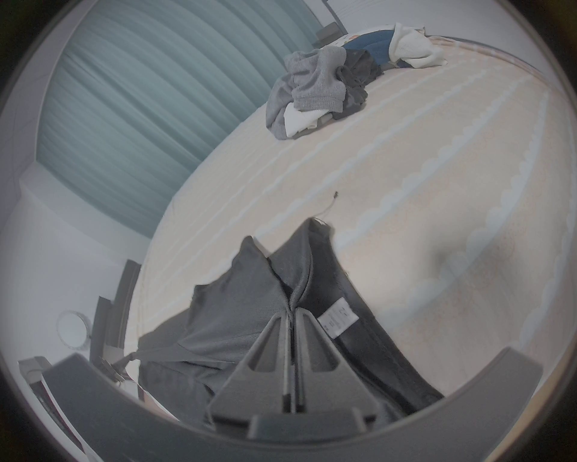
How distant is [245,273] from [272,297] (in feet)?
0.177

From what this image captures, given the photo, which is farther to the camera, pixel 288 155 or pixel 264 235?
pixel 288 155

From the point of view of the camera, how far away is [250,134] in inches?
21.66

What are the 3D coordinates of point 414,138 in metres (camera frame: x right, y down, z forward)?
(0.146, -0.108, 0.133)

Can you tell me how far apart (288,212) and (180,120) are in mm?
1638

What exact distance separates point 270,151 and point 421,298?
1.176 ft

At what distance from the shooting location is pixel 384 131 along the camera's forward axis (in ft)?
0.538

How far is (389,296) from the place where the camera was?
94 millimetres

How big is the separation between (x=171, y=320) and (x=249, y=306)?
24.0cm

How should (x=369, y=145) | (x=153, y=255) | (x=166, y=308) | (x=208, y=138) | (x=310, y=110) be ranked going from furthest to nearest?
(x=208, y=138) → (x=153, y=255) → (x=166, y=308) → (x=310, y=110) → (x=369, y=145)

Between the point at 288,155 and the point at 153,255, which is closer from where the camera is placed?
the point at 288,155

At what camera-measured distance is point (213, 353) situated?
14.2 centimetres

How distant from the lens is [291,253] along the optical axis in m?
0.135

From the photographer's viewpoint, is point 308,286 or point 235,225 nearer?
point 308,286

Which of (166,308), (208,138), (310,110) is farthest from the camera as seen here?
(208,138)

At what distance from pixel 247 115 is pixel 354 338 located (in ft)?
5.307

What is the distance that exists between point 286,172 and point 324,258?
0.170m

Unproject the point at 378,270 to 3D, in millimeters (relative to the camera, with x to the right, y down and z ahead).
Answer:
(68, 30, 107)

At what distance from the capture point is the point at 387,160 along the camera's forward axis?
14.3 centimetres

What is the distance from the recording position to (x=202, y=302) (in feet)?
0.655

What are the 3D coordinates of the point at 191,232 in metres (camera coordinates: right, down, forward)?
(-0.264, 0.005, 0.387)

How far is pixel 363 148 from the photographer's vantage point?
0.172 metres

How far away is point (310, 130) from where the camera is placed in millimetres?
267
